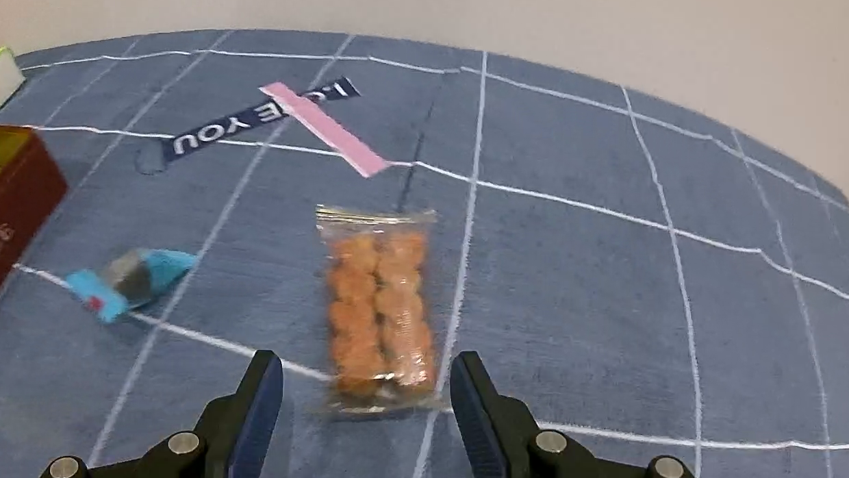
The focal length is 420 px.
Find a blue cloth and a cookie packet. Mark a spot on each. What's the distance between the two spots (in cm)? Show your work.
Blue cloth: pixel (559, 271), depth ≈ 18.6 cm
Cookie packet: pixel (380, 333), depth ≈ 15.3 cm
Offset across the image ≈ 8.9 cm
Depth offset = 18.6 - 15.3 = 3.3 cm
Distance = √(offset across the image² + depth offset²) = √(8.9² + 3.3²) = 9.5 cm
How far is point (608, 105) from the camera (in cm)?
27.5
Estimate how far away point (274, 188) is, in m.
0.22
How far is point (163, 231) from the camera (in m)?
0.21
